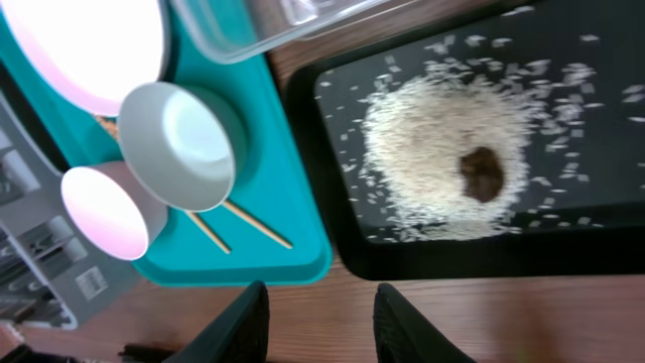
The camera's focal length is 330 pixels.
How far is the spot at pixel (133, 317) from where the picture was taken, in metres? The depth is 0.547 metres.
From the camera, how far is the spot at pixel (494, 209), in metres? About 0.258 metres.
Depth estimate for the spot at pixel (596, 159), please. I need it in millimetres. Close to 220 millimetres.
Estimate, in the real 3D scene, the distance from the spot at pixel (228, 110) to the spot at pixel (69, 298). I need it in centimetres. 30.6 centimetres
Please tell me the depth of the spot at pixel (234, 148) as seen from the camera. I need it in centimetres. I'd say 27.0 centimetres.
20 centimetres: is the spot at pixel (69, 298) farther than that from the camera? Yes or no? yes
